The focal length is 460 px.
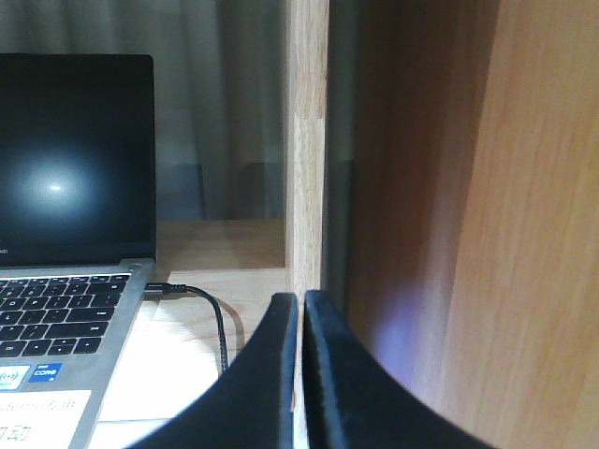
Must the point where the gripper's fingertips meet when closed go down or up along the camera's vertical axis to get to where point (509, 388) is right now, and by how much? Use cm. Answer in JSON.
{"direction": "down", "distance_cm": 9.2}

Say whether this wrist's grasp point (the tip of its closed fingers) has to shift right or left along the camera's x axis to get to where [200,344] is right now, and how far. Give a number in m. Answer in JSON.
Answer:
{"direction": "left", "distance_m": 0.084}

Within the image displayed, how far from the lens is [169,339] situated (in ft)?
1.263

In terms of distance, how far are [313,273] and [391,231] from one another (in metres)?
0.287

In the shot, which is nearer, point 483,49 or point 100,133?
point 483,49

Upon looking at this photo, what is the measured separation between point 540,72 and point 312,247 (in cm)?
17.6

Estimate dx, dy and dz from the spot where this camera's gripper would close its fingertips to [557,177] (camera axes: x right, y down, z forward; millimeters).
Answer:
(152, -49, 162)

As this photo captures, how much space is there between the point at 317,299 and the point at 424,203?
339 mm

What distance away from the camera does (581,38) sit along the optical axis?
0.259m

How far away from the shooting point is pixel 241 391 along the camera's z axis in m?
0.072

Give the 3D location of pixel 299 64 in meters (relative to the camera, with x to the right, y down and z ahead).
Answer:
(-0.002, -0.072, 0.231)

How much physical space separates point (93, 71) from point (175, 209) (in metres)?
0.216

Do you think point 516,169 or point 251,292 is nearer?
point 516,169

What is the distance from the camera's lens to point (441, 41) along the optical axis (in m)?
0.389

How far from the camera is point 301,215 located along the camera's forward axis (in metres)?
0.259

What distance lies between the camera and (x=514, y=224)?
0.307m

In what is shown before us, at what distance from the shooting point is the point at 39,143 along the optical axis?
47.9 centimetres

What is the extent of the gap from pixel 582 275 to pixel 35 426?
0.346m

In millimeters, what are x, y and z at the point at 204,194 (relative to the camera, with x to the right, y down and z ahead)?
(-137, -21, 642)

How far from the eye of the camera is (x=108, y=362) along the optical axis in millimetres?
346

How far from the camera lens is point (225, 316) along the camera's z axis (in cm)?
41.1

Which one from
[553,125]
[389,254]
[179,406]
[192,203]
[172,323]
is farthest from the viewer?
[192,203]

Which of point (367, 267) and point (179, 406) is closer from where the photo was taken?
point (179, 406)

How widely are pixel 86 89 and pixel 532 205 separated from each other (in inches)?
17.00

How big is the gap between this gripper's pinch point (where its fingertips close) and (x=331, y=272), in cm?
64.6

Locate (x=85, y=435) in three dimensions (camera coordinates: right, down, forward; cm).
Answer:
(-13.5, 14.1, 29.0)

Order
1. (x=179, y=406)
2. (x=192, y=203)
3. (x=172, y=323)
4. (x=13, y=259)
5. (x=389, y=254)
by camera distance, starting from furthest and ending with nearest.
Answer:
(x=192, y=203)
(x=389, y=254)
(x=13, y=259)
(x=172, y=323)
(x=179, y=406)
